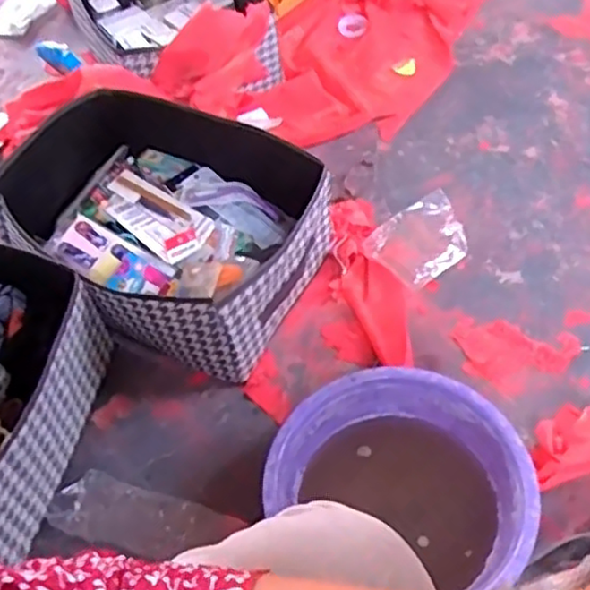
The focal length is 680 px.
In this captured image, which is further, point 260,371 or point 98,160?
point 98,160

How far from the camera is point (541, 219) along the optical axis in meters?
1.125

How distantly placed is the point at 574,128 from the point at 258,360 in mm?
754

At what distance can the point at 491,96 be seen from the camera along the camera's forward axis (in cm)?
130.5

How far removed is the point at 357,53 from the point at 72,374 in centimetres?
88.4

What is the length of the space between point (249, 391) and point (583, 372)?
468 mm

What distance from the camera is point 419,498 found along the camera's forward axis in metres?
0.825

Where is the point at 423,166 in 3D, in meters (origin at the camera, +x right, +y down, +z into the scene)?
(0.228, -0.226, 1.203)

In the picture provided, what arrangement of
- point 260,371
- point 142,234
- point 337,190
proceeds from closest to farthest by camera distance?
point 260,371
point 142,234
point 337,190

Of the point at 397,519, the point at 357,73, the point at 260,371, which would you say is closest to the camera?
the point at 397,519

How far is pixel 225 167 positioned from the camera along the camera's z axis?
107.7cm

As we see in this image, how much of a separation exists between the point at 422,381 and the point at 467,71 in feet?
2.566

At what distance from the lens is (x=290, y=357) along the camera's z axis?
972mm

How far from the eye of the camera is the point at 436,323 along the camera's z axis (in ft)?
3.274

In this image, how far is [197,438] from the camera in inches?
36.46

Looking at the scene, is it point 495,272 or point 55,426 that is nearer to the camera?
point 55,426

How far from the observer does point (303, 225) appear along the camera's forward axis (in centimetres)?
92.1

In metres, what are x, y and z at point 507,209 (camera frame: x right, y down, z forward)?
(0.356, -0.143, 1.135)

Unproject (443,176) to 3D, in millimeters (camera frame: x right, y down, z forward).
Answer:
(258, -205, 1176)

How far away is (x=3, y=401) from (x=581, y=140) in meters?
1.043

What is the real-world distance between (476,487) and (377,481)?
0.119 metres

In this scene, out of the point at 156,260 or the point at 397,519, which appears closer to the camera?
the point at 397,519

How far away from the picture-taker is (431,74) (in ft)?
4.430
